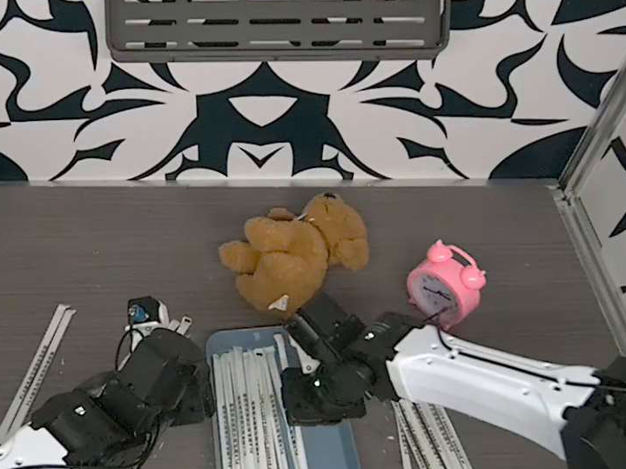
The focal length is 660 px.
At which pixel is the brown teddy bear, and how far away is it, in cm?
(282, 258), 97.6 cm
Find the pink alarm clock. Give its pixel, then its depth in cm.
(445, 290), 99.3 cm
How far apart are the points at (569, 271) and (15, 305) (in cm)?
93.0
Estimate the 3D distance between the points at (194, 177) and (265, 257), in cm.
33.8
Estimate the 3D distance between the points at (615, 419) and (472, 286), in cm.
45.1
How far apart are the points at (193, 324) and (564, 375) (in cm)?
60.7
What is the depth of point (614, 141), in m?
1.164
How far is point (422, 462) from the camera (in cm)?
89.6
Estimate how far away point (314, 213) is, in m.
1.067
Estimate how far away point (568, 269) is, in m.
1.129
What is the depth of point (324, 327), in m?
0.712
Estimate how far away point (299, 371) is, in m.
0.812
